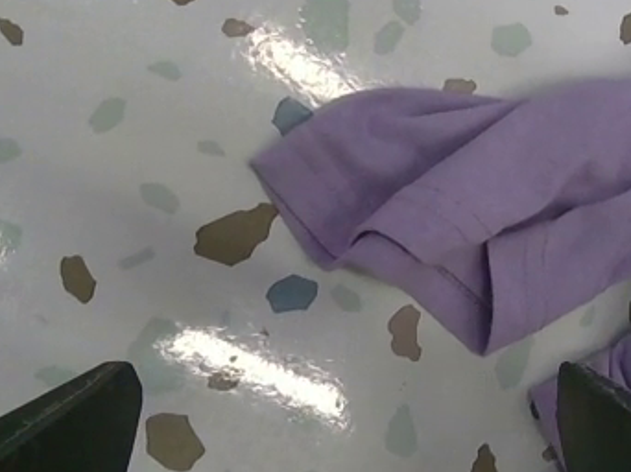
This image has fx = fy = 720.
Please tell me the depth of the spot at pixel (x=441, y=365) as seen from the camera. Use a full sentence.
The distance between the lens and the spot at pixel (x=441, y=365) is 23.9 centimetres.
10 centimetres: is the spot at pixel (x=390, y=393) farther than that from the camera? Return a boolean.
true
Need depth of the spot at pixel (x=321, y=377) from the camera. Use a full sentence.
The photo places the spot at pixel (x=321, y=377) at a depth of 23.0 centimetres.
Can you tell how far the spot at pixel (x=585, y=174) is from the camera? Use a full sentence.
The distance between the lens and the spot at pixel (x=585, y=174) is 21.6 centimetres.
